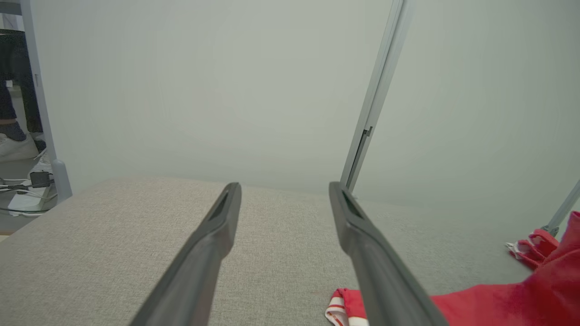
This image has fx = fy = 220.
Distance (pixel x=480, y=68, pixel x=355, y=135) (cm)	45.2
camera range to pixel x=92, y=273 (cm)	23.3
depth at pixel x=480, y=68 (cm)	68.4
